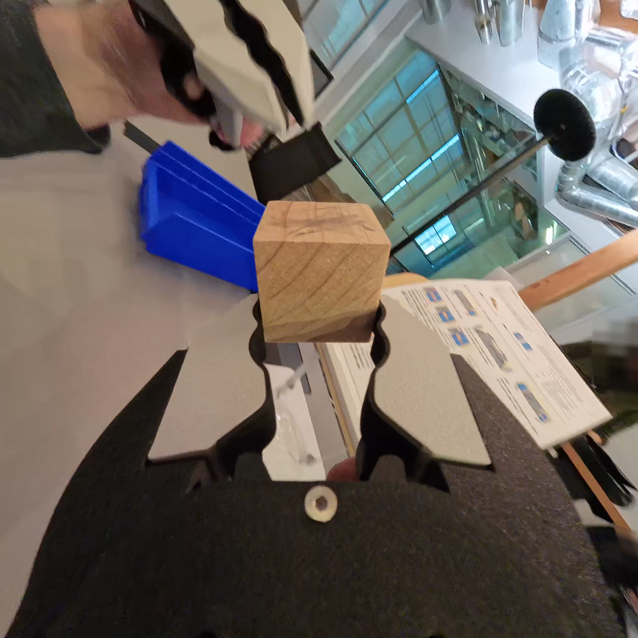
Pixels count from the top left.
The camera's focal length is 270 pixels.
* **the cube seen at (x=319, y=276) vs the printed sheet seen at (x=500, y=352) nearer camera:** The cube.
* **viewer distance to the blue bin seen at (x=193, y=228):** 42 cm.
* **the spot at (x=361, y=0) depth value:** 376 cm.
* **distance from camera to the spot at (x=203, y=2):** 14 cm.
